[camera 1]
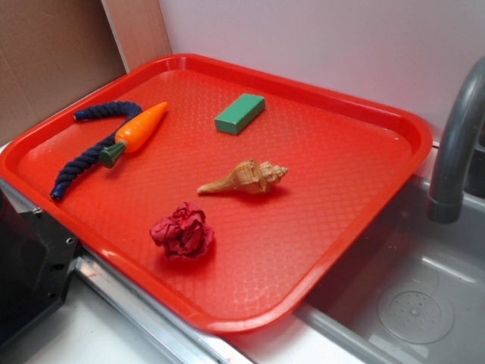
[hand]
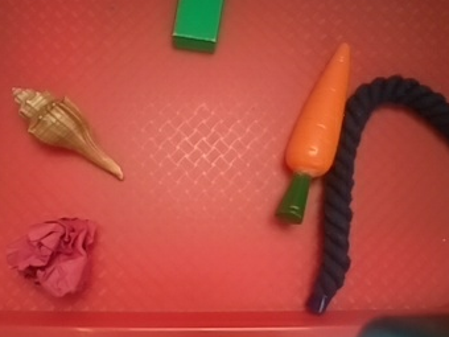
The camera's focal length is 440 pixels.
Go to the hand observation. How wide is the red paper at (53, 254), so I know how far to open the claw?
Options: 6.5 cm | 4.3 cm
4.3 cm
